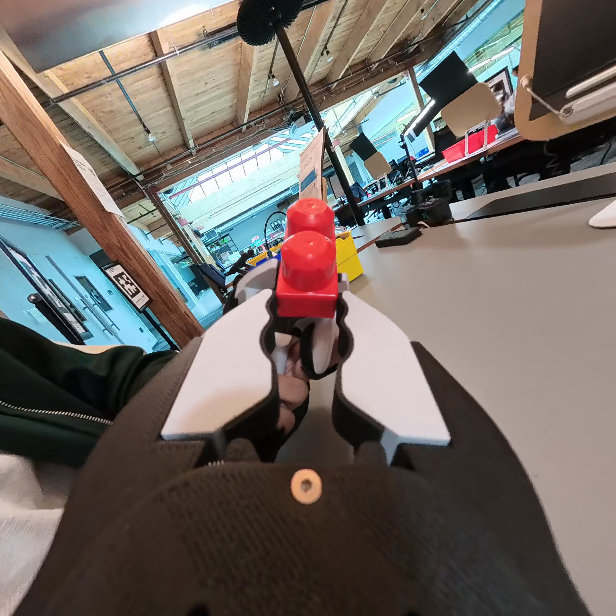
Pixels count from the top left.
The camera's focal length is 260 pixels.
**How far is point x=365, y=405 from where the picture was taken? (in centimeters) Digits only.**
7.1

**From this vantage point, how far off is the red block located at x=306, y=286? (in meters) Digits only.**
0.128

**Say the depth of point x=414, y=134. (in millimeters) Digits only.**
2009

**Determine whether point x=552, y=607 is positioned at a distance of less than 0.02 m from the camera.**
No.

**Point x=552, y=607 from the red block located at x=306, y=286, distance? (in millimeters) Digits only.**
111

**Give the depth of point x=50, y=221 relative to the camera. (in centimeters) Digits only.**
441.4

